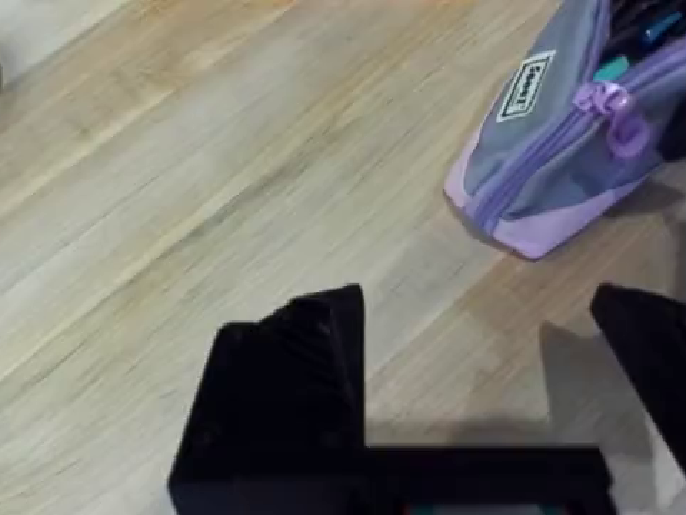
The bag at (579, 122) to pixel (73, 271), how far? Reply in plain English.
Straight line: 28.6 cm.
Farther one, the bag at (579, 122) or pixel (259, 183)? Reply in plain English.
Pixel (259, 183), by depth.
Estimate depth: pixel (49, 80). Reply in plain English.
Roughly 36.8 cm.
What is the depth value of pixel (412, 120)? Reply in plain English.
That's 32.7 cm.
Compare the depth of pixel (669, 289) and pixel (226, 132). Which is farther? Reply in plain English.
That's pixel (226, 132).
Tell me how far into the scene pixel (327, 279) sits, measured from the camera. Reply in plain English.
About 29.6 cm from the camera.
